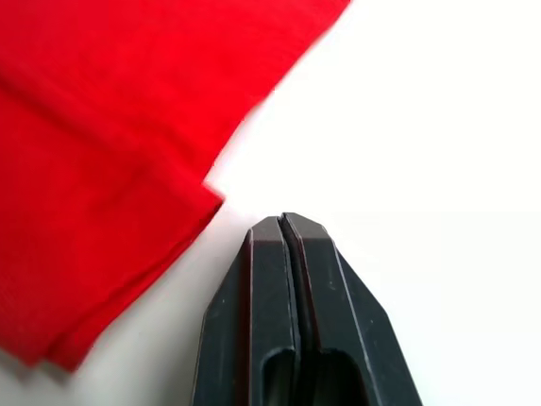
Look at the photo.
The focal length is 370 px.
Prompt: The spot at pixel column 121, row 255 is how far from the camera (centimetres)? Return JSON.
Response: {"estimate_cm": 8.1}

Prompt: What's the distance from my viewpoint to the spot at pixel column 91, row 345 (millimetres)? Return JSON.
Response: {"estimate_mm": 71}

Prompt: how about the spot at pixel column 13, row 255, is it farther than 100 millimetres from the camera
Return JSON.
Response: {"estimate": false}

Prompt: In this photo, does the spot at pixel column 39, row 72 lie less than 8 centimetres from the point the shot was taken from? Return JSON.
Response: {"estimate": false}

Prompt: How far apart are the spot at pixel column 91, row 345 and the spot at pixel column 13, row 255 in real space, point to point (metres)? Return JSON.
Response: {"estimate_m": 0.026}

